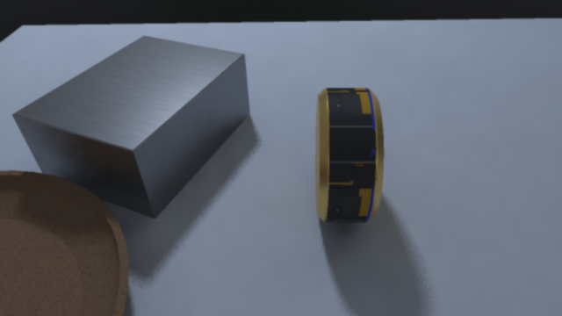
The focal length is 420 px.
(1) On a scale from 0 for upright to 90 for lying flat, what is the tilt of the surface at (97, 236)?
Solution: 59 deg
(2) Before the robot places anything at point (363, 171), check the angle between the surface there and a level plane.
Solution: 64 deg
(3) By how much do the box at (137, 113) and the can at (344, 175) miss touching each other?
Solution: 3.2 in
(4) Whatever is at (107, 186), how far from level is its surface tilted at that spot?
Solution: 90 deg
